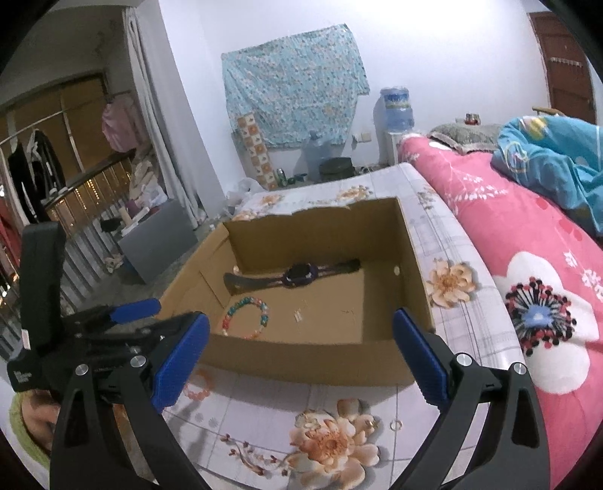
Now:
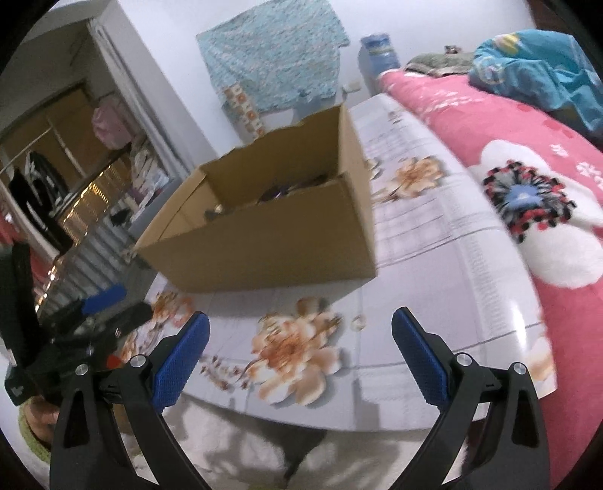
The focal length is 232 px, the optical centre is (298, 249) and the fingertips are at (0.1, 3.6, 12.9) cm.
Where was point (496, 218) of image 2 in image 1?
[515, 337]
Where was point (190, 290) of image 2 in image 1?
[207, 363]
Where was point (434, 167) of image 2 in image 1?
[468, 277]
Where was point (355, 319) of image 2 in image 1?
[392, 423]
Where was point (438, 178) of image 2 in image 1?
[470, 291]
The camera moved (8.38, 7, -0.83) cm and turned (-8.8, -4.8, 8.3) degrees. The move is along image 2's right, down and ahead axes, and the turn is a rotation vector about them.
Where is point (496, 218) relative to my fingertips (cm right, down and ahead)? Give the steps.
Same point in image 1: (515, 337)
Lens distortion: too large to triangulate
Estimated depth ≈ 16.4 cm
Right of the camera ≈ 19.3 cm
Down from the camera ≈ -3.0 cm
From the fingertips = (right, down, depth) − fingertips = (19.3, -3.0, 16.4) − (0.1, 3.6, 12.9) = (19.2, -6.6, 3.5) cm
Would the fingertips close on that exact spot? no
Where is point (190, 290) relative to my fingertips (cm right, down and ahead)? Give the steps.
Same point in image 1: (207, 363)
Lens distortion: large, but it has little effect on this depth
Corrected for the turn = (207, 363) rotated by (8.8, 4.8, -8.3) degrees = (247, 329)
Disparity in x = 247 − 190 = 57 px
Pixels from centre = 247 − 298 = -51 px
Depth = (focal length × move right − pixels from centre × move ahead) / disparity = (232 × 8.38 − (-51) × (-0.83)) / 57 = (1944.16 − 42.33) / 57 = 1901.83 / 57 = 33.4 cm
Right of the camera ≈ -17.2 cm
Down from the camera ≈ 6.6 cm
From the fingertips = (right, down, depth) − fingertips = (-17.2, 6.6, 33.4) − (0.1, 3.6, 12.9) = (-17.3, 3.0, 20.5) cm
Would the fingertips close on that exact spot? no
